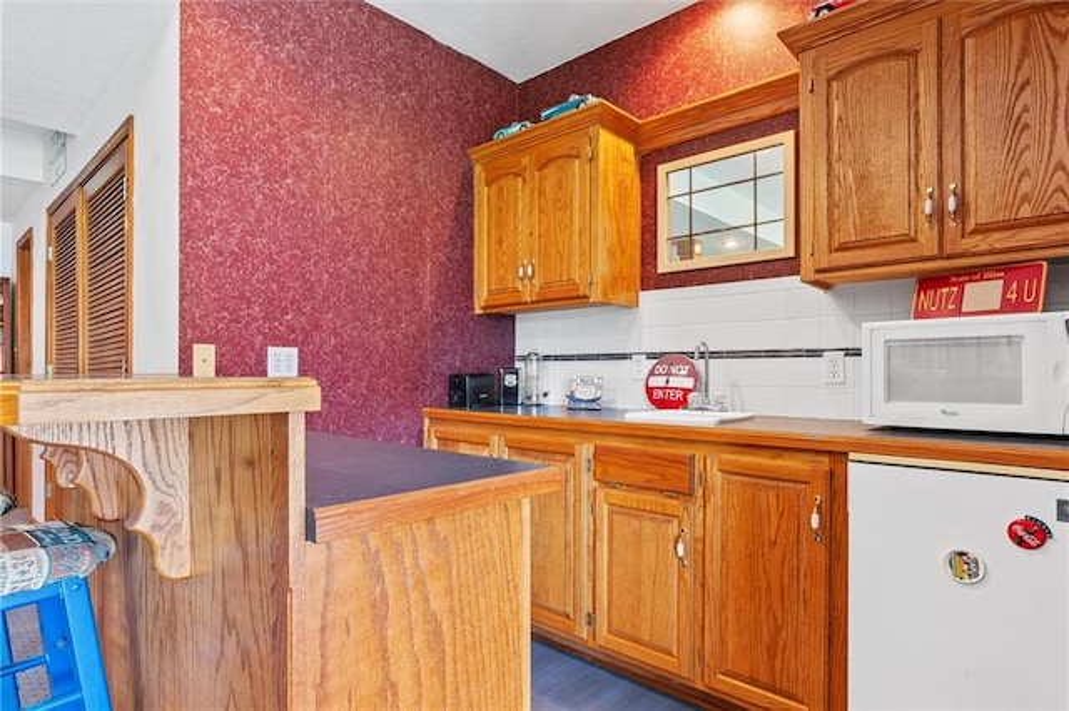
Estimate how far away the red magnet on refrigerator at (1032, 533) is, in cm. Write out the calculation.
Edge pixels: (1006, 533), (1052, 533)
Physical size ≈ 10.2 cm
Apparent size = 1052 − 1006 = 46 px
Focal length ≈ 600 px
Distance from the camera = focal length × physical size ÷ apparent size = 600 × 10.2 ÷ 46 = 133.0 cm
